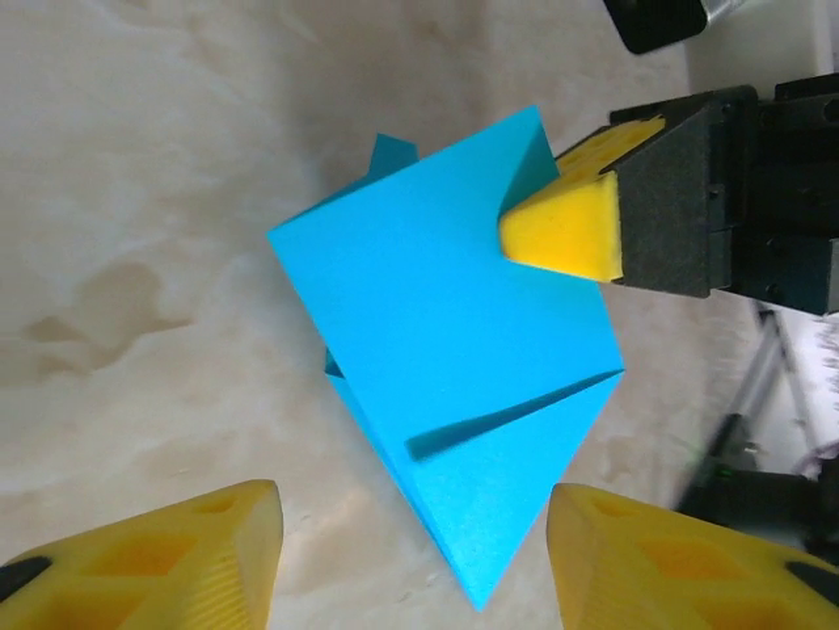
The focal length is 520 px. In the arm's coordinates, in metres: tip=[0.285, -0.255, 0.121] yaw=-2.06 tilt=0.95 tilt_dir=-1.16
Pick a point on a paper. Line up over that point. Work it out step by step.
Paper: at (433, 330)
Spot straight below the gripper: (208, 476)
Offset right in the picture ≈ 0.053 m
Offset up in the picture ≈ 0.049 m
Picture right, in the arm's axes = (cos(yaw), sin(yaw)) = (cos(-2.06), sin(-2.06)) = (-0.470, -0.883)
Picture up, in the arm's axes = (-sin(yaw), cos(yaw)) = (0.883, -0.470)
Move = offset right × picture right + offset up × picture up = 0.053 × (-0.470, -0.883) + 0.049 × (0.883, -0.470) = (0.018, -0.070) m
Goal = tip + move = (0.285, -0.255) + (0.018, -0.070) = (0.303, -0.325) m
Distance to move = √(0.018² + (-0.070)²) = 0.072 m
Lined up before moving (within 0.02 m)? 0.072 ≥ 0.02, so no
